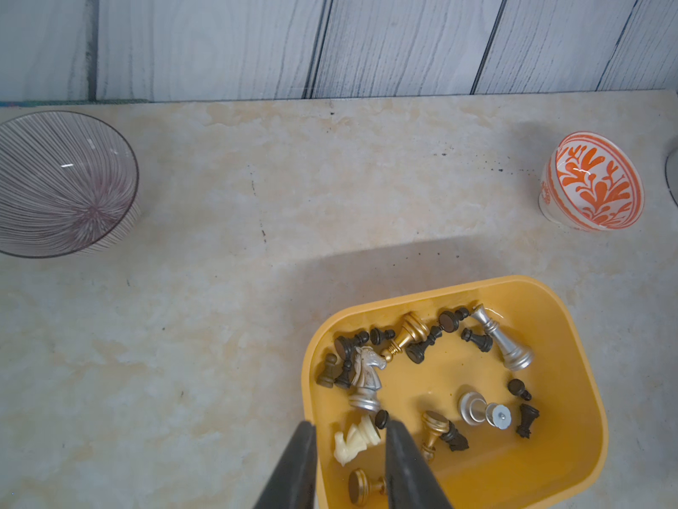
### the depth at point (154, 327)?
approx. 24.8 centimeters

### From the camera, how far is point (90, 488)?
approx. 20.9 centimeters

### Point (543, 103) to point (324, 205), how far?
approx. 36.4 centimeters

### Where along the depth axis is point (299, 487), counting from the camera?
approx. 6.3 centimeters

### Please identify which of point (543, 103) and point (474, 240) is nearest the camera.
point (474, 240)

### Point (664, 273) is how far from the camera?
approx. 37.0 centimeters

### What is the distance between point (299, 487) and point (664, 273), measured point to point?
approx. 53.5 centimeters

